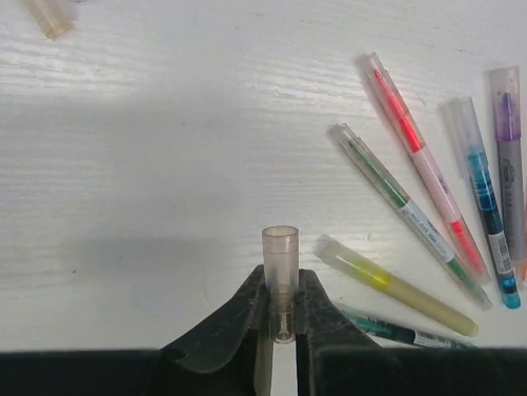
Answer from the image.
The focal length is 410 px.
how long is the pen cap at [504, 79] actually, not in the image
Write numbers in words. Four centimetres
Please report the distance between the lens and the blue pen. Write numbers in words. Twenty-one centimetres
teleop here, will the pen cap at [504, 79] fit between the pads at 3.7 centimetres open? Yes
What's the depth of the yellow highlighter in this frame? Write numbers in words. Twenty-one centimetres
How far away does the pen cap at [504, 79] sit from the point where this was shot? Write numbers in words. Twenty-two centimetres
